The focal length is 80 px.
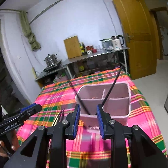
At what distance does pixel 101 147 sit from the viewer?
0.184 metres

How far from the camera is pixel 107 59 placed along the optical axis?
1505 millimetres

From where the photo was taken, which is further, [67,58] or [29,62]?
[67,58]

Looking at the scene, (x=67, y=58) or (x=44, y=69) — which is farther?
(x=67, y=58)

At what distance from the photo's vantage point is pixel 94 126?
0.223m

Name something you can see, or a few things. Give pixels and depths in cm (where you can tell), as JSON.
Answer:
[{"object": "pink checked cloth", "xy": [57, 98], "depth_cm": 50.1}, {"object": "see-through plastic box", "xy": [116, 108]}]

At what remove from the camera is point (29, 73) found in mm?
1253

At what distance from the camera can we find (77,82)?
0.602 m

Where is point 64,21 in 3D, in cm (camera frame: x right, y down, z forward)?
(-41.5, -132.1, 125.1)

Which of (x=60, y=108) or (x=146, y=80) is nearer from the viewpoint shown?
(x=60, y=108)

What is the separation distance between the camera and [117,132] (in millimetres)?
58

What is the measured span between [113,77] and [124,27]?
3.757 feet

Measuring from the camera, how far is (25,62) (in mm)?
1183

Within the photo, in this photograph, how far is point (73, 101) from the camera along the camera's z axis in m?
0.429

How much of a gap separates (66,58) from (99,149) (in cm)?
172.4

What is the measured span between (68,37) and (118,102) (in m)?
1.660

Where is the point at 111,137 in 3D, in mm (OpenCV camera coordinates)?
(26, 52, 61)

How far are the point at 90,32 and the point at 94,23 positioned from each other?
227 mm
